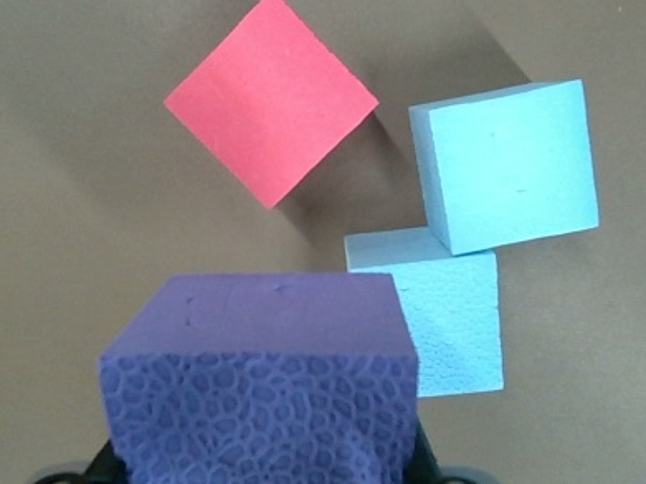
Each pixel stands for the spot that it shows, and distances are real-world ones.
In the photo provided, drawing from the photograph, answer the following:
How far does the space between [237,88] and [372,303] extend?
130 mm

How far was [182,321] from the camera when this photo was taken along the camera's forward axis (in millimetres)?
139

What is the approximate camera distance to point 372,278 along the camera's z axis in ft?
0.549

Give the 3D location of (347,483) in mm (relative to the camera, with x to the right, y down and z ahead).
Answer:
(5, 48, 129)

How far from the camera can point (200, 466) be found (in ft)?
0.424

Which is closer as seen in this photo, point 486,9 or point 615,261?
point 486,9

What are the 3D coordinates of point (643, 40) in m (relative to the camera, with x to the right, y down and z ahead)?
(0.152, -0.096, 0.300)

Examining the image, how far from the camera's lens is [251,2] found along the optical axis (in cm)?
29.6

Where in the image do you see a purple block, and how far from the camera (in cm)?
[258, 445], 12.8 cm

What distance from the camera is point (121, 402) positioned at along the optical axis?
12.6 centimetres

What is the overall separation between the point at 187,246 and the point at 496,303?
152 millimetres

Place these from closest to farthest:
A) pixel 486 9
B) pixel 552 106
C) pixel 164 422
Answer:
pixel 164 422 → pixel 552 106 → pixel 486 9

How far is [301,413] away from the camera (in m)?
0.126

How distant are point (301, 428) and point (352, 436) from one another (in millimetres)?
10

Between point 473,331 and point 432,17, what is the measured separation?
146mm

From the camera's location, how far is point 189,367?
12.4cm

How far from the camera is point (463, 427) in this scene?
1.128ft

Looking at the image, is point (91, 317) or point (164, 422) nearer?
point (164, 422)
